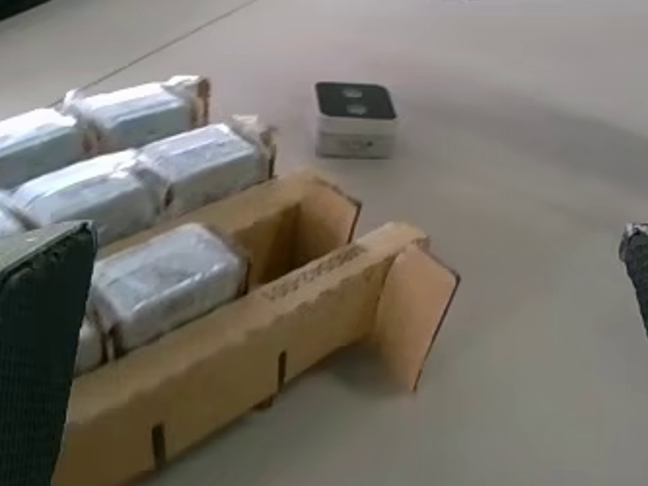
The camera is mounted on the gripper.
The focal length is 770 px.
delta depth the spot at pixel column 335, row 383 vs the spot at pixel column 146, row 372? around 0.055 m
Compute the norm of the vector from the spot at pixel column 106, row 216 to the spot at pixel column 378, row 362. around 0.104 m
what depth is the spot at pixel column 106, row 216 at around 0.236 m
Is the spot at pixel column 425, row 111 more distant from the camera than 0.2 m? yep
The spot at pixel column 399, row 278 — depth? around 0.250 m
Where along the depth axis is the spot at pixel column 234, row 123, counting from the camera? around 0.287 m
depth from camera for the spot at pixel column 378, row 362 around 0.267 m
